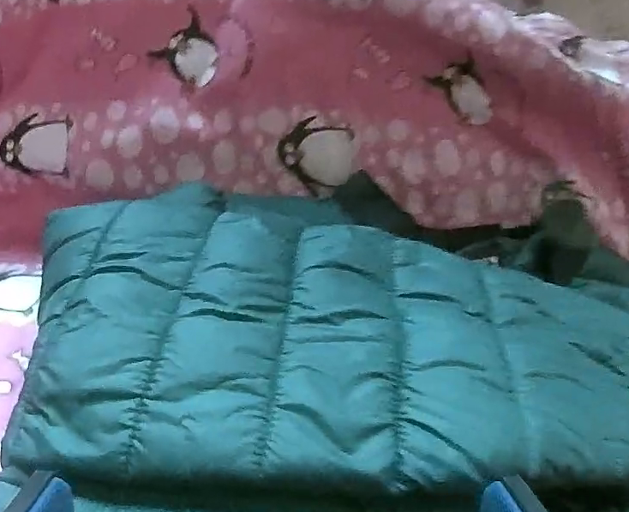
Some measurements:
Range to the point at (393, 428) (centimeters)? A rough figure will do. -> 18 centimeters or so.
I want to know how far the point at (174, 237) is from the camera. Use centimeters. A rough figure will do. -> 25 centimeters.
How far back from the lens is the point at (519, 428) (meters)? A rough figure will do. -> 0.18 meters from the camera.
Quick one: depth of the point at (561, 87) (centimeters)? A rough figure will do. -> Estimated at 33 centimeters.
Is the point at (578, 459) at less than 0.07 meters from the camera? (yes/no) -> No
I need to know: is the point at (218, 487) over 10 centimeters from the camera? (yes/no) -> Yes
